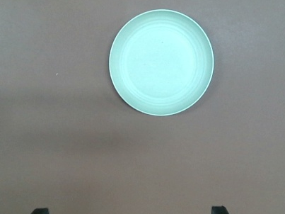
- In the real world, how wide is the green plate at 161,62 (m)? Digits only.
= 0.228
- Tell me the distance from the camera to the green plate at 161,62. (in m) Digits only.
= 0.603
